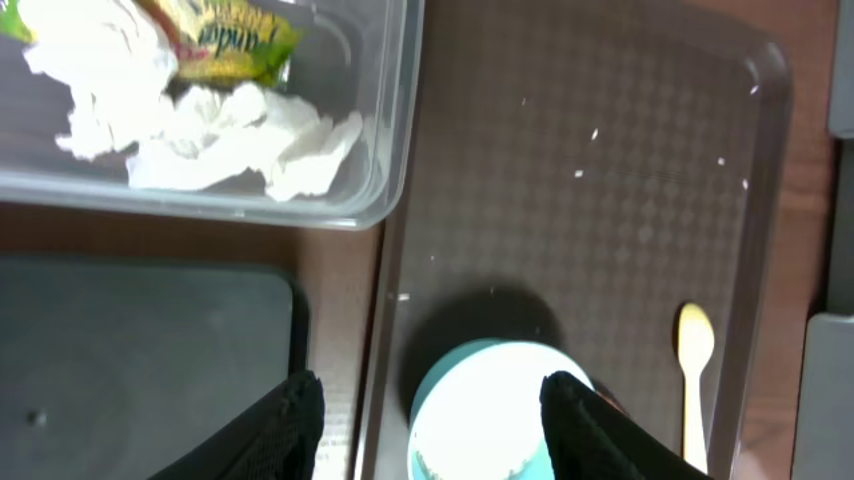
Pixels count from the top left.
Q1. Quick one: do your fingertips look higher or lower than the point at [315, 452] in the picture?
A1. higher

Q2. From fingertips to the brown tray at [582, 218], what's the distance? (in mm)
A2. 240 mm

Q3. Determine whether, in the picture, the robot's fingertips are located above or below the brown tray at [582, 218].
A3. below

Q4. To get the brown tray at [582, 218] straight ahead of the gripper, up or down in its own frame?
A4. down

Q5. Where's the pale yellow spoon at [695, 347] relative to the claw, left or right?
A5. right

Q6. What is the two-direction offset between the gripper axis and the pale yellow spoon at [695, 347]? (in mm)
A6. right 204 mm / down 147 mm

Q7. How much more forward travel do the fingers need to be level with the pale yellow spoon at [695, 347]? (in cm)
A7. 19.0 cm

